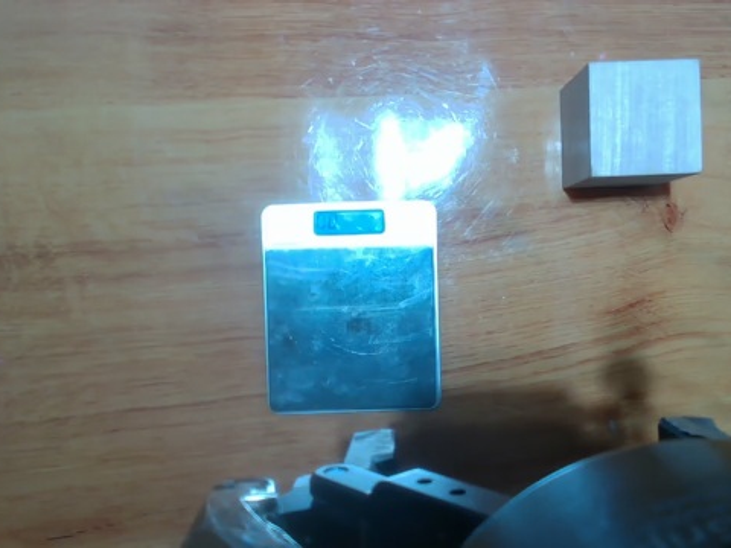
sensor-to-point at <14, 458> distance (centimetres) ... 43.9
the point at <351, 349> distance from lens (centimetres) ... 41.5
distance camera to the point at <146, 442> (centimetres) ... 43.5
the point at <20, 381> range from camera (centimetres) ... 43.8
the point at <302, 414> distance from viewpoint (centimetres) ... 41.9
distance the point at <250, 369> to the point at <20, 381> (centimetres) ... 14.1
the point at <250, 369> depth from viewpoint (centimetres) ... 43.0
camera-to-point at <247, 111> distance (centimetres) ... 42.8
